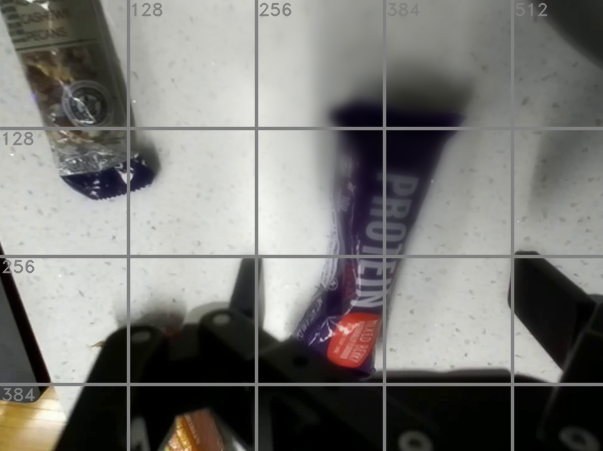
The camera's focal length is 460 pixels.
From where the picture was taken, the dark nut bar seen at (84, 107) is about 7.3 in away.
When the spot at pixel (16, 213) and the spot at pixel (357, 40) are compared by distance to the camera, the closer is the spot at pixel (357, 40).
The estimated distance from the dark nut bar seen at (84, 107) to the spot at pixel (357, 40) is 4.4 in.
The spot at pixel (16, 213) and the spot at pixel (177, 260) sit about 3.4 in from each other.
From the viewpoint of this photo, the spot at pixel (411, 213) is 7.1 in away.
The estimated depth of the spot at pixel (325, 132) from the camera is 7.5 in.
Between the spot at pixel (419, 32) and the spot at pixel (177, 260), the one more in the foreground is the spot at pixel (419, 32).
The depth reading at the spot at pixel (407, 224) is 7.1 in.
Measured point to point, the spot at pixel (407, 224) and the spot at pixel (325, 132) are 2.0 in apart.
